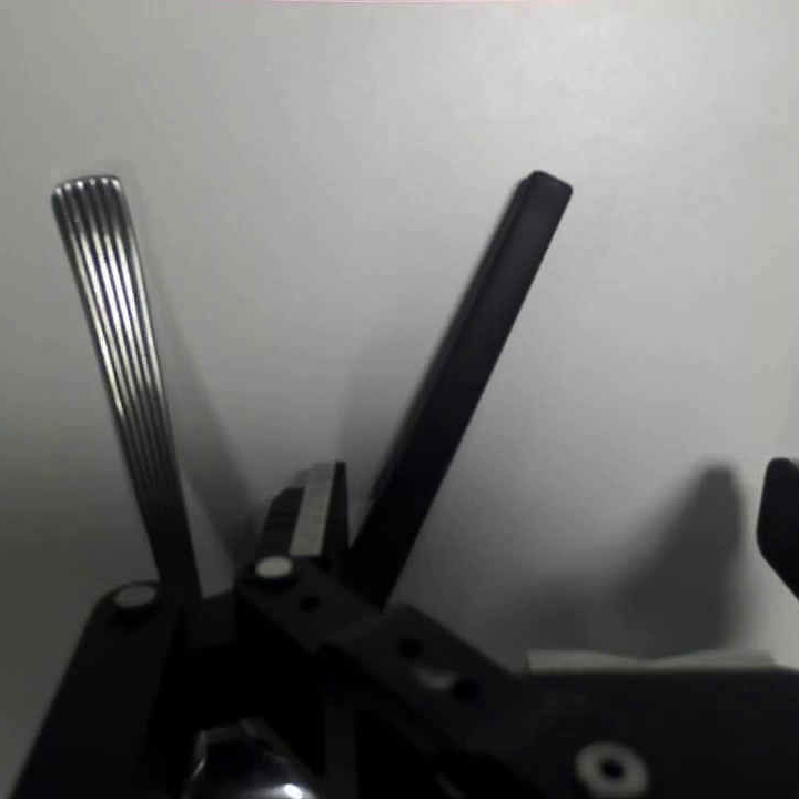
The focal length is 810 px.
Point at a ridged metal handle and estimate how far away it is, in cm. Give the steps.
Location: (91, 206)
Edges: (82, 177), (197, 578)
Size in pixels = √((197 - 82)² + (578 - 177)²) = 417 px
Physical size ≈ 8.6 cm
Distance = focal length × physical size / size in pixels = 810 × 8.6 / 417 = 16.7 cm
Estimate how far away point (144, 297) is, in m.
0.17
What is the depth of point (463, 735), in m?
0.08
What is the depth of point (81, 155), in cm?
16.0
